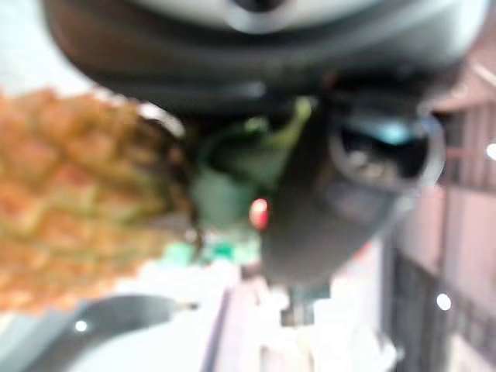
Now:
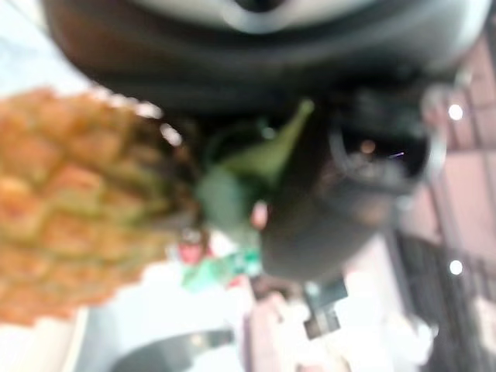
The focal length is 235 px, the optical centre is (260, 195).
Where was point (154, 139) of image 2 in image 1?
moved
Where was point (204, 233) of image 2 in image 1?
moved
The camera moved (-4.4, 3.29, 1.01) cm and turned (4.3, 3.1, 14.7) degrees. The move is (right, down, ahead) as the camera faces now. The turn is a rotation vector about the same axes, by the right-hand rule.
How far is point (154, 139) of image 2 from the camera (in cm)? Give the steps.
Match in image 1: it moved, so can't triangulate
Depth by eye ≈ 10.2 cm
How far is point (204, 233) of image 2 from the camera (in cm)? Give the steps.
Match in image 1: it moved, so can't triangulate
Depth by eye ≈ 11.3 cm
